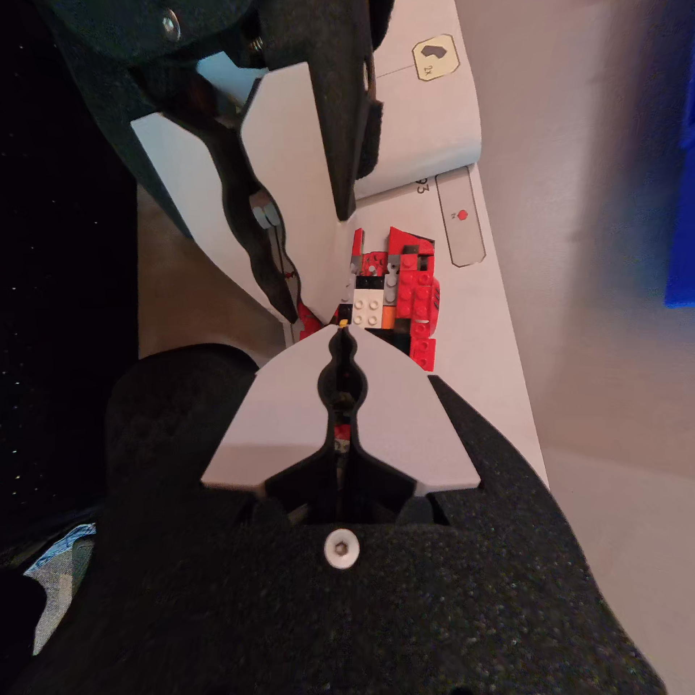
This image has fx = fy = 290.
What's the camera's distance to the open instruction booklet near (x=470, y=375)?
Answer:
15.3 cm
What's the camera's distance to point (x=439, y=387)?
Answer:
9.0 cm
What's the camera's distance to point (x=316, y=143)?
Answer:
8.6 cm
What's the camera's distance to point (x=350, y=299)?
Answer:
15.8 cm
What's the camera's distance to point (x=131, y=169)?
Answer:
10.6 cm
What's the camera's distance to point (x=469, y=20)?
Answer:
16.0 cm
